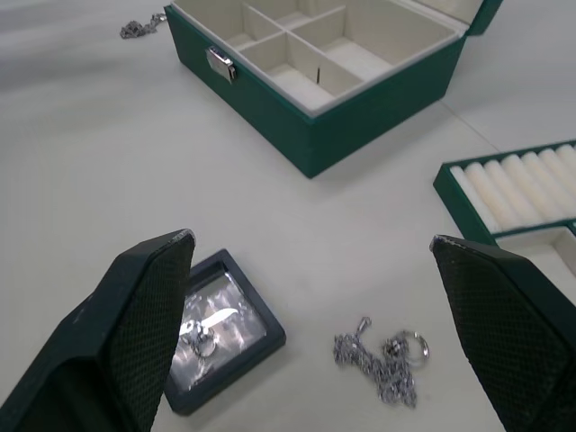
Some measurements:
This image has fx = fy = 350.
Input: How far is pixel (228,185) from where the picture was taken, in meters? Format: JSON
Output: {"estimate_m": 0.276}
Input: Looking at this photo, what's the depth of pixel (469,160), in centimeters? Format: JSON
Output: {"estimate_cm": 25.9}
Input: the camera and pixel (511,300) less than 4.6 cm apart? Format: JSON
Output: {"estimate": false}
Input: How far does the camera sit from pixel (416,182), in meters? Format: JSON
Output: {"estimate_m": 0.276}
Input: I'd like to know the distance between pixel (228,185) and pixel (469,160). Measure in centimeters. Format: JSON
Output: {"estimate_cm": 18.2}
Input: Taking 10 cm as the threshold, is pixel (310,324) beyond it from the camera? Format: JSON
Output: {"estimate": true}
